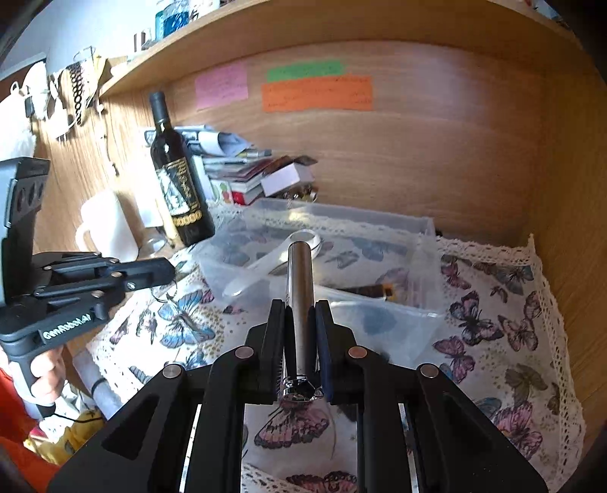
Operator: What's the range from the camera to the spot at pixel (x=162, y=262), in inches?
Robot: The depth is 5.9 inches.
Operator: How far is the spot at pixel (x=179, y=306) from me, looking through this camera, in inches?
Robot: The camera is 10.8 inches from the spot at pixel (x=179, y=306).
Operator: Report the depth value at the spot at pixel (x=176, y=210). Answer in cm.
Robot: The camera is 35.6 centimetres from the spot at pixel (x=176, y=210).
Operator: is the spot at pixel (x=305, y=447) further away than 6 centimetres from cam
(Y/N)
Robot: Y
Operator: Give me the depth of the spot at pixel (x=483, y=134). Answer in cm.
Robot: The depth is 25.4 centimetres.
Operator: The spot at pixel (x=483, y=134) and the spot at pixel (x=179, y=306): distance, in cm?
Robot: Straight line: 52.6 centimetres.
